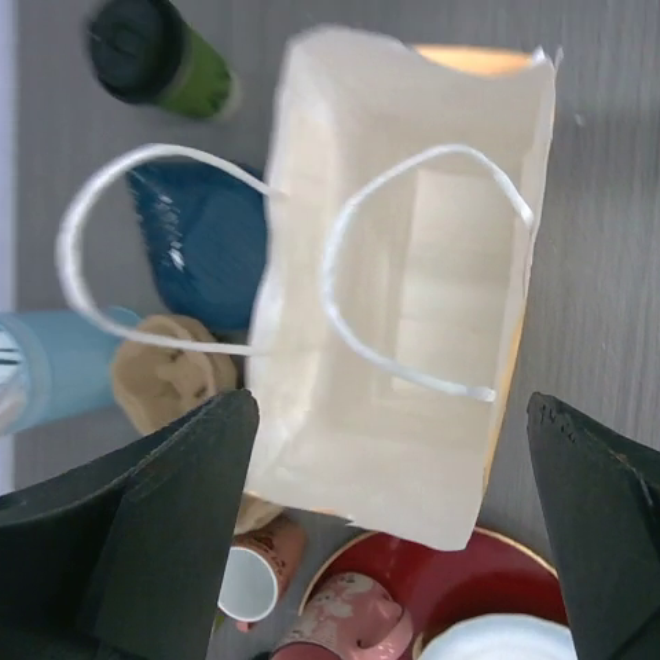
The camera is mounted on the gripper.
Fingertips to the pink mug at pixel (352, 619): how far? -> 15.0 inches away.
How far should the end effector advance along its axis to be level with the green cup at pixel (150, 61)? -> 13.7 inches forward.
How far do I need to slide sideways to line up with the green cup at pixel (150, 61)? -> Looks like 7.4 inches left.
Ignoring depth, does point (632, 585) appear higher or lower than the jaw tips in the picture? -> In the picture, point (632, 585) appears lower than the jaw tips.
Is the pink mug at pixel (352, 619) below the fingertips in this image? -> Yes.
